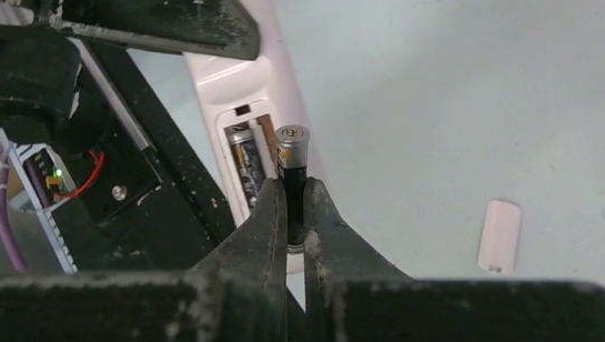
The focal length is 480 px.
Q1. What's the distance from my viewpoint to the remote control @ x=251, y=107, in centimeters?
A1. It's about 19.6 cm away.

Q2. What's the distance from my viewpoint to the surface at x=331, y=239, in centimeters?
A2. It's about 9.5 cm away.

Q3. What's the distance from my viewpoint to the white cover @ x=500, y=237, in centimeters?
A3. It's about 39.9 cm away.

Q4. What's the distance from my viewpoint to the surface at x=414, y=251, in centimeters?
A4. It's about 40.9 cm away.

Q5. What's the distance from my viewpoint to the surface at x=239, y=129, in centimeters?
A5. It's about 19.8 cm away.

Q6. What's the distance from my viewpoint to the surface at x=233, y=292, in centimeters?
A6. It's about 3.7 cm away.

